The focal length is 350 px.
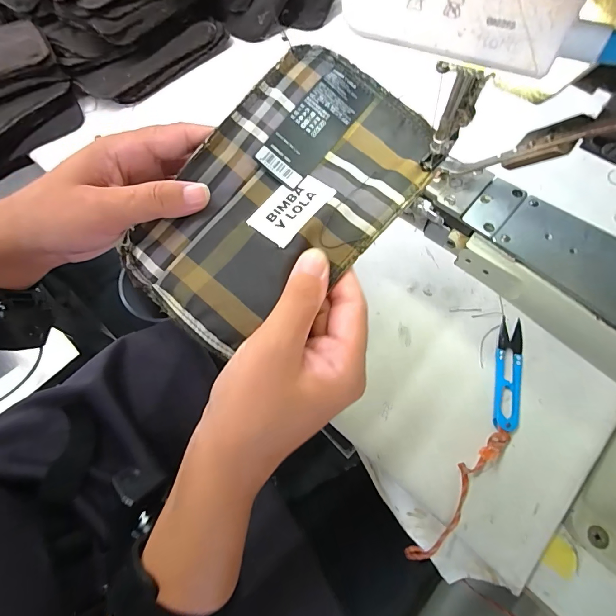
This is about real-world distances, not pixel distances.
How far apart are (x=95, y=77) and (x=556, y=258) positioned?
56.5cm

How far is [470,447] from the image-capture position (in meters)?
0.280

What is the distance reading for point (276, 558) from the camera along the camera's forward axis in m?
0.371

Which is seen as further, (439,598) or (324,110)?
(439,598)

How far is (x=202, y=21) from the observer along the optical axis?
19.76 inches

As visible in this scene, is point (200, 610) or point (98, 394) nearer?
point (200, 610)

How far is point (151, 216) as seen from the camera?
0.222 metres

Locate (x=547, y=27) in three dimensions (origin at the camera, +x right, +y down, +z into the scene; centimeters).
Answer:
(7.3, -8.5, 10.8)

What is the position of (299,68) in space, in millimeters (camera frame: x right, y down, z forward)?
(-6, -159, 234)

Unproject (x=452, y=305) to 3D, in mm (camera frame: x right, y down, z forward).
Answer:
(138, -3, 339)

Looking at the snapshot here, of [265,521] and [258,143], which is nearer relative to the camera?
[258,143]

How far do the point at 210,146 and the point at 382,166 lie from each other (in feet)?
0.372

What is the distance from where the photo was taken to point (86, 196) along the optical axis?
21.0cm

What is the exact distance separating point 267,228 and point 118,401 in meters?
0.323

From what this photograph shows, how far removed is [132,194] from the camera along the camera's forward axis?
214mm

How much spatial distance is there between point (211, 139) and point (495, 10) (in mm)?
173

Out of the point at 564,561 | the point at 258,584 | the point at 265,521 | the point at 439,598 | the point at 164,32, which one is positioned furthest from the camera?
the point at 439,598

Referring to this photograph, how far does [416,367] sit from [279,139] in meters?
0.216

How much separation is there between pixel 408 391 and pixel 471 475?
7.7 cm

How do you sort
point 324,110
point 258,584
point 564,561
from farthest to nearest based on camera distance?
point 258,584, point 564,561, point 324,110

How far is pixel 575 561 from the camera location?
27.4cm

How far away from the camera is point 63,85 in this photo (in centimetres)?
45.0

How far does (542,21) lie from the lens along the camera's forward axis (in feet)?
0.353
